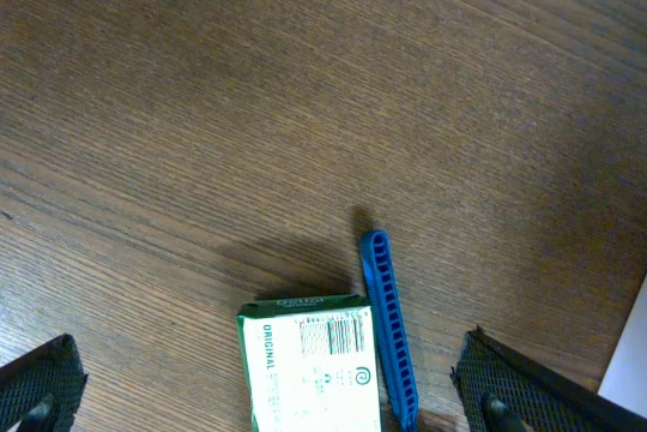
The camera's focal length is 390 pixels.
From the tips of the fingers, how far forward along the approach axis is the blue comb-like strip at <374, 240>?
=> 3.2 in
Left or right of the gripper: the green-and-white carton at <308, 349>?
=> right
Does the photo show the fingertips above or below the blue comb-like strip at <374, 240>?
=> below
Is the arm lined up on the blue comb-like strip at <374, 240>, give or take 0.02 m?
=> nope
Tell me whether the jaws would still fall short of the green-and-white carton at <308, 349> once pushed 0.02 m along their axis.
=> yep
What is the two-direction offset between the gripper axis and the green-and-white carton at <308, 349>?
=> 0.6 in to the right and 1.7 in down
